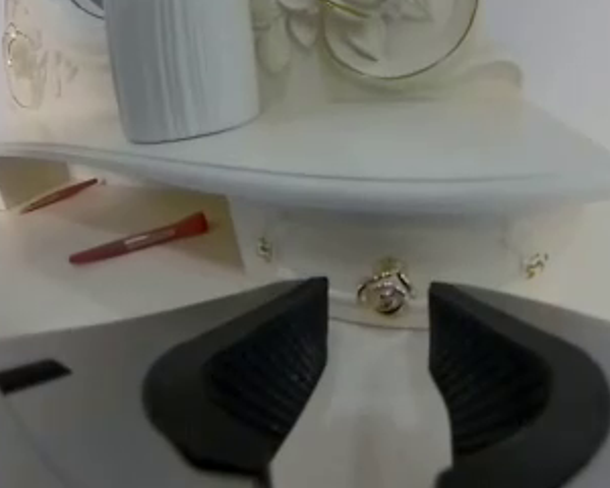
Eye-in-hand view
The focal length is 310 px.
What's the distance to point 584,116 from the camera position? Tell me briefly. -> Depth: 15.5 cm.
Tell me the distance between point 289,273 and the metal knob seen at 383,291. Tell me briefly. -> Somewhere around 4.8 cm.
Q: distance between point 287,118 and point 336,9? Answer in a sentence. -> It comes to 8.2 cm.
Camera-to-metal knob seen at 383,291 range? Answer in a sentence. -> It's about 14.1 cm away.
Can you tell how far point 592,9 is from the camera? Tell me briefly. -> 10.8 cm.
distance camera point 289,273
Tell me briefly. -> Close to 16.3 cm.
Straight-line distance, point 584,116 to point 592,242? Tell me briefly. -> Best guess: 9.8 cm.
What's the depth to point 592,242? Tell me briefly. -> 16.6 cm or so.
